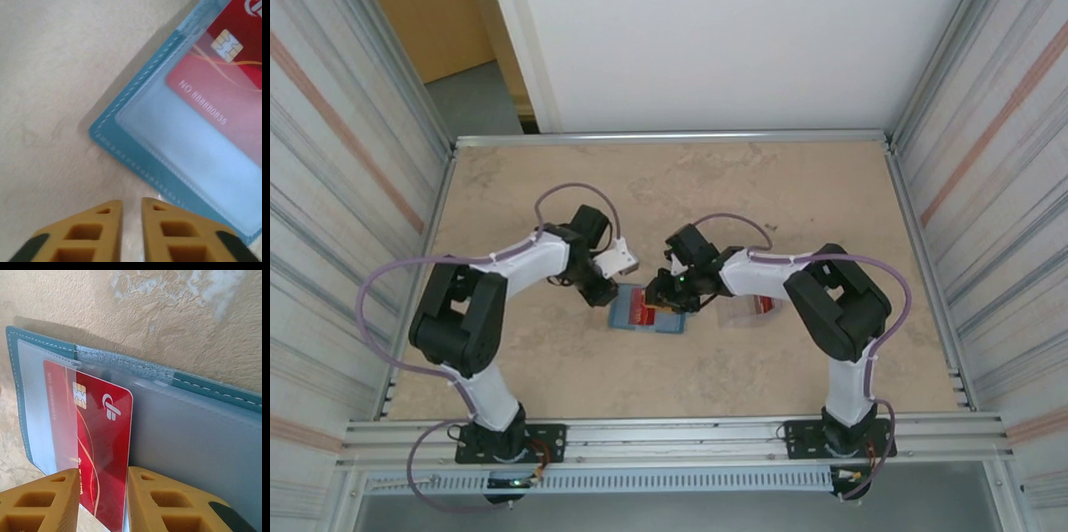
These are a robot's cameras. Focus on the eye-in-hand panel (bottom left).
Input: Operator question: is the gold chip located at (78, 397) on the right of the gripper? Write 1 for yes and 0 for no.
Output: 0
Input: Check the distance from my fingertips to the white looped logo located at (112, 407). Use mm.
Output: Around 33 mm, I'd say.
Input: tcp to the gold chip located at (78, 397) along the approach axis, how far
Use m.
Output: Roughly 0.017 m.
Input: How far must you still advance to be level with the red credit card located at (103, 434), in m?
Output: 0.007 m in the pointing direction.
